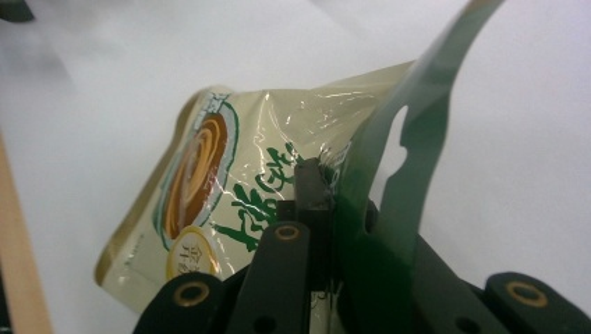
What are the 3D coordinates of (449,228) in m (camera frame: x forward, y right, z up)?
(0.143, 0.073, -0.030)

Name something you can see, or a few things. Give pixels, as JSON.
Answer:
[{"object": "pouch", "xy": [230, 202]}]

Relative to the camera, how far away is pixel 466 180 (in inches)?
5.98

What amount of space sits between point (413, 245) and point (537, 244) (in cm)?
10.9

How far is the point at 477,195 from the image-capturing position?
148mm

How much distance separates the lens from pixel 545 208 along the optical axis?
5.61 inches

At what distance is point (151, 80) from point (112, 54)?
0.138 ft

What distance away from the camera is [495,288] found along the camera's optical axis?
0.188 ft

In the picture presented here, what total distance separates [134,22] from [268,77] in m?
0.118

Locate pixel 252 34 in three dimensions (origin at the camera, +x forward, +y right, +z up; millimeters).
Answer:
(206, -29, 91)

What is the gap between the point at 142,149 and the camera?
17.8 centimetres

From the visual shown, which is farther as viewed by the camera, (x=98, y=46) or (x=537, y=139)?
(x=98, y=46)

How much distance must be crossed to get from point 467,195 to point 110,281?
18.1cm

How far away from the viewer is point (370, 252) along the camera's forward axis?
0.233ft

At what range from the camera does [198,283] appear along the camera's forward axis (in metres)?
0.060

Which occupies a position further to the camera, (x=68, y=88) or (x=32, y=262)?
(x=68, y=88)

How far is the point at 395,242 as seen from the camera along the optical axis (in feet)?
0.231
